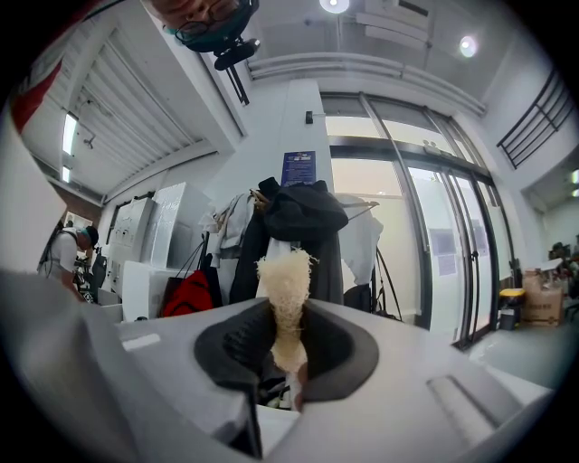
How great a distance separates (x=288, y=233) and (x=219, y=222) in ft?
1.619

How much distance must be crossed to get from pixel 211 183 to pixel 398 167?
2292 mm

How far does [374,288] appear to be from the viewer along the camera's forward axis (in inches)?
24.41

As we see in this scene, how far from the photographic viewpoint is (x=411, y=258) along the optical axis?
3.588 feet

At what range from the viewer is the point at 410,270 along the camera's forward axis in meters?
1.059

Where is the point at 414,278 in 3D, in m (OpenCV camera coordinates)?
(1.220, 0.474, 1.026)

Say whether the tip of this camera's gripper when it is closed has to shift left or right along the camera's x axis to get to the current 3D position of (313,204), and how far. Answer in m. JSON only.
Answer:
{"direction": "right", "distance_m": 0.101}

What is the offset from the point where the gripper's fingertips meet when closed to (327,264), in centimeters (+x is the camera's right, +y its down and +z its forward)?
(16.1, 8.8, 44.6)

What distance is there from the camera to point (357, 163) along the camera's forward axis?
5.172 feet

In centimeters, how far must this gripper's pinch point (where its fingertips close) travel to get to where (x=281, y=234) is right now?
43.7

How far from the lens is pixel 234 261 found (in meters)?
0.780

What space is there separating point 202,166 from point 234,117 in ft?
2.421

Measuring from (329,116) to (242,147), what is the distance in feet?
5.465

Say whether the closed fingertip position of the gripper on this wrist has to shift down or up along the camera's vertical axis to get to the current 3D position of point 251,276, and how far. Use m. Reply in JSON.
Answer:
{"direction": "down", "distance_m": 0.139}

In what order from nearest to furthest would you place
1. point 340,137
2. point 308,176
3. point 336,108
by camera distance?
1. point 308,176
2. point 340,137
3. point 336,108

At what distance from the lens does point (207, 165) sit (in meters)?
1.456

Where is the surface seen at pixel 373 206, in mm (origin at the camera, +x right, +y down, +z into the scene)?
(395, -119, 594)

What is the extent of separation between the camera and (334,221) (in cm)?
54.4

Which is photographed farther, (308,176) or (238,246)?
(308,176)

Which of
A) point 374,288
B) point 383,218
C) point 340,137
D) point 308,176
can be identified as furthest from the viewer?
point 340,137

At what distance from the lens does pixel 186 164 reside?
5.166ft

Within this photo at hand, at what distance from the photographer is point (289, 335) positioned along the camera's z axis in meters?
0.093

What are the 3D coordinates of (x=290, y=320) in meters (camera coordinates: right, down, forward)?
(0.000, 0.066, 0.090)

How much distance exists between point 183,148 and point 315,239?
2.385 m

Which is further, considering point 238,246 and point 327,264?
point 238,246

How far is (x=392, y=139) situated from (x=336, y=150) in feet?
2.904
